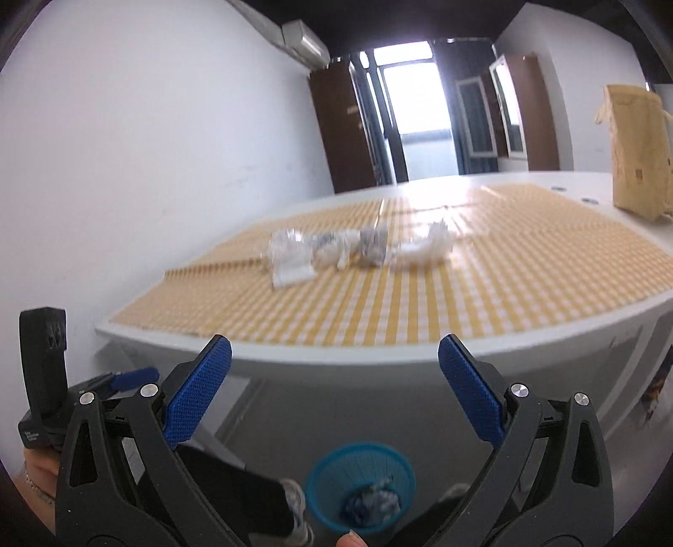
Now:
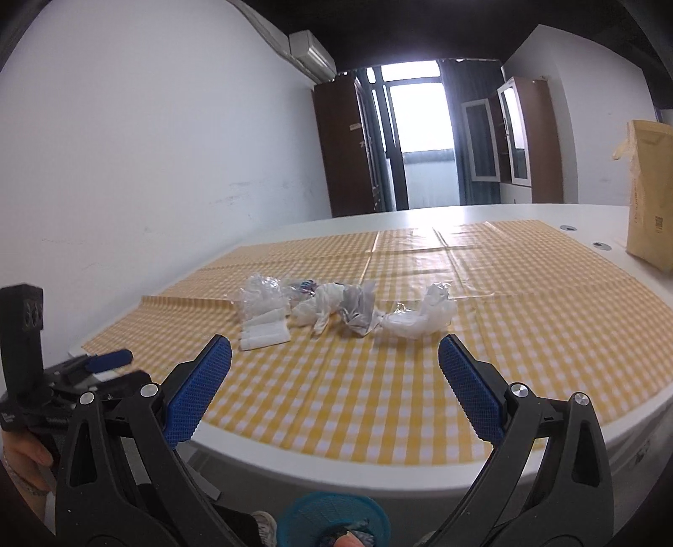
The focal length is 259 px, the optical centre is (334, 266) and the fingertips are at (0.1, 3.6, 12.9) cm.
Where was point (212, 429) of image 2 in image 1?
[257, 346]
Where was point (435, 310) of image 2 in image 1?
[438, 237]
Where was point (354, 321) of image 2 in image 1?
[372, 253]
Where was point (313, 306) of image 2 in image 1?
[334, 249]
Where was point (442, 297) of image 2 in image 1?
[443, 228]
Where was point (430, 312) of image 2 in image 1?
[434, 238]
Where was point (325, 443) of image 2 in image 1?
[360, 336]
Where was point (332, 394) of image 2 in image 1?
[359, 307]
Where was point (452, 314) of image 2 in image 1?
[452, 242]
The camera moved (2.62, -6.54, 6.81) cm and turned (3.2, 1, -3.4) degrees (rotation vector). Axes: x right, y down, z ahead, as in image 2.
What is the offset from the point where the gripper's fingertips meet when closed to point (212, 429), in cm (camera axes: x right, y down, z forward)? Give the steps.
Same point in image 1: (257, 346)
Lens distortion: too large to triangulate
Estimated depth ≈ 20.5 cm
Right of the camera ≈ -12.5 cm
Down from the camera ≈ 16.8 cm
Offset = (right, down, depth) − fingertips = (-12.5, 16.8, 20.5) − (0.1, 3.6, 12.9) = (-12.6, 13.2, 7.6) cm
Between the fingers? no
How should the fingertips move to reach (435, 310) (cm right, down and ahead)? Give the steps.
Same point in image 1: (438, 237)
Lens distortion: too large to triangulate
Estimated depth ≈ 28.2 cm
Right of the camera ≈ 11.8 cm
Down from the camera ≈ 5.1 cm
Offset = (right, down, depth) − fingertips = (11.8, 5.1, 28.2) − (0.1, 3.6, 12.9) = (11.7, 1.5, 15.3) cm
Between the fingers? no
